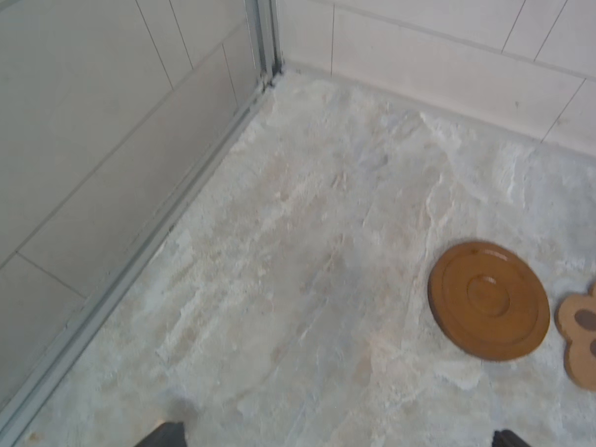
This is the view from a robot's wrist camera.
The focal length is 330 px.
I need to center on the brown wooden coaster located at x=490, y=310. Shift left or right? -> Right.
What's the approach-axis offset to the brown wooden coaster located at x=490, y=310 from the fingertips (m)? -> 0.18 m.
